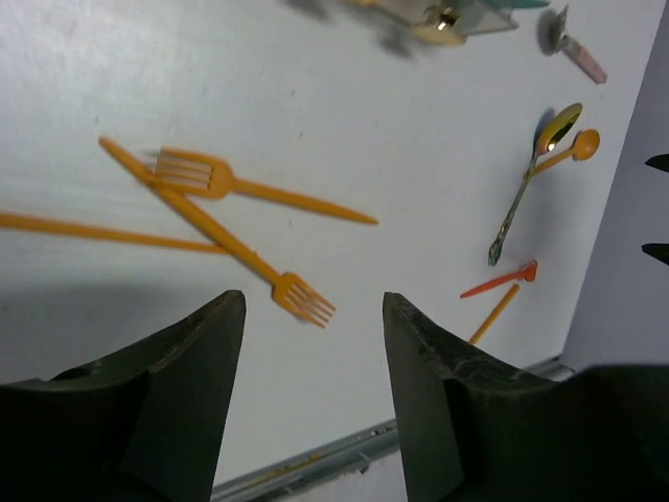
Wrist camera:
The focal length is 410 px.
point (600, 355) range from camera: 0.76 meters.
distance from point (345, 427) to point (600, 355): 0.63 meters.
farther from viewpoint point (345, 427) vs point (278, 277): Point (345, 427).
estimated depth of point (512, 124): 0.42 meters.
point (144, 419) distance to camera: 0.07 meters.
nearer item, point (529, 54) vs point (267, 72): Point (267, 72).
